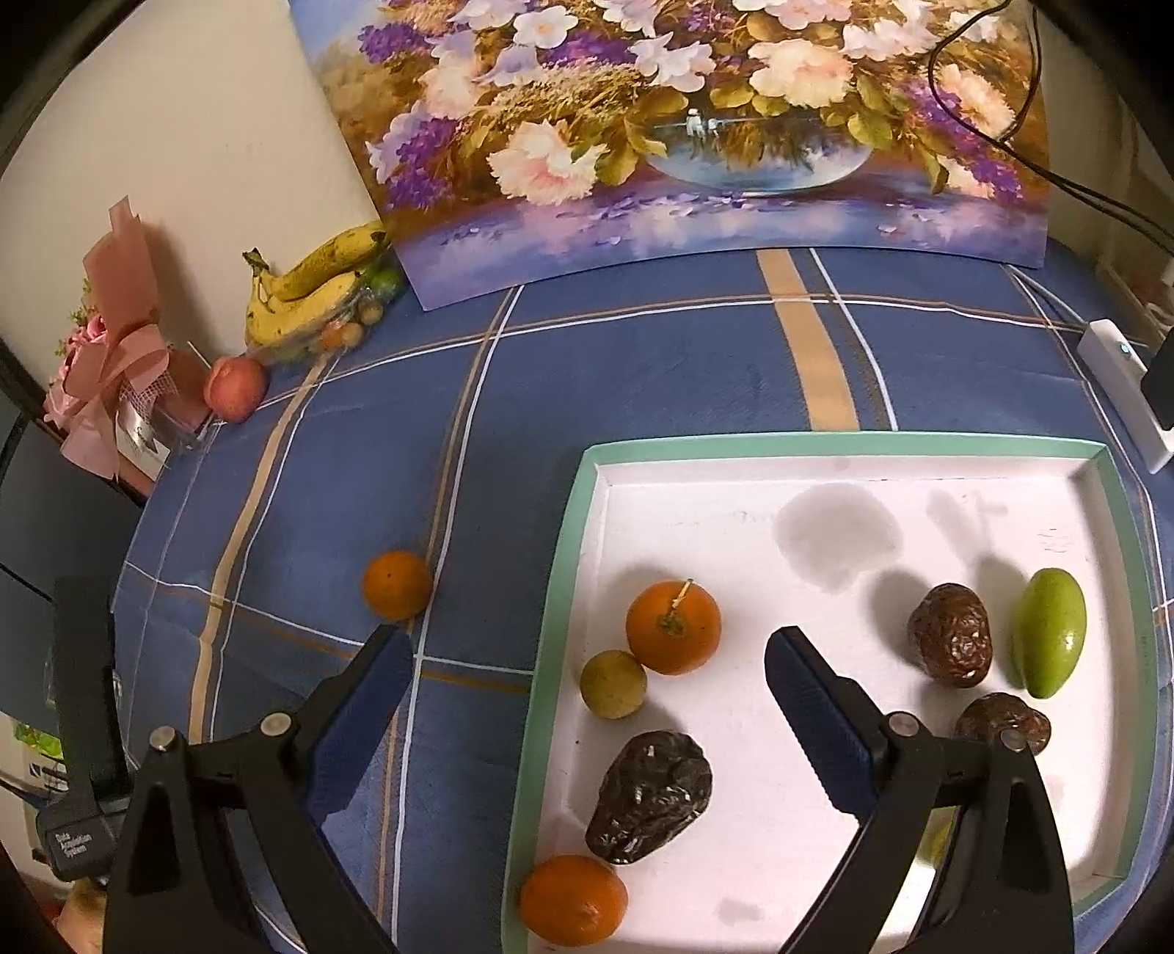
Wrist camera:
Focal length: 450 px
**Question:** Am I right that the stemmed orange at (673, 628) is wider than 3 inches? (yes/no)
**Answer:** no

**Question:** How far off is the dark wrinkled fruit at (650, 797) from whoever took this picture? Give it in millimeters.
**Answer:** 121 millimeters from the camera.

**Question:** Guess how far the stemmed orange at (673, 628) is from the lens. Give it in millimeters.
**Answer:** Maybe 148 millimeters.

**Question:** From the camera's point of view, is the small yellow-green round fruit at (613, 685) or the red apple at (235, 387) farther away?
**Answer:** the red apple

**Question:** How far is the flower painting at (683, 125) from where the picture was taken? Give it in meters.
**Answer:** It's roughly 0.221 meters from the lens.

